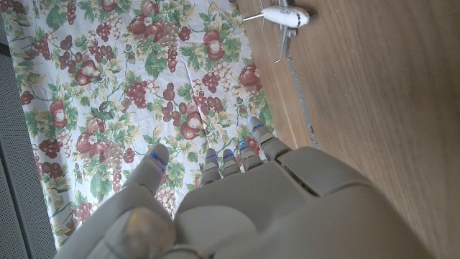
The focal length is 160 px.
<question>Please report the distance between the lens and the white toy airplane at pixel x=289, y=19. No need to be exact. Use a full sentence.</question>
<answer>The white toy airplane at pixel x=289, y=19 sits 18 centimeters from the camera.</answer>
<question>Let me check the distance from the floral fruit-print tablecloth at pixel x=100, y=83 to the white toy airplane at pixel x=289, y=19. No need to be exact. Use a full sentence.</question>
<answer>distance from the floral fruit-print tablecloth at pixel x=100, y=83 to the white toy airplane at pixel x=289, y=19 is roughly 63 centimeters</answer>
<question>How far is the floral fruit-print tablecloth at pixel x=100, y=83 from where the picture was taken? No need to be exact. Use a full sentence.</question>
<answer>The floral fruit-print tablecloth at pixel x=100, y=83 appears at a camera distance of 56 centimeters.</answer>
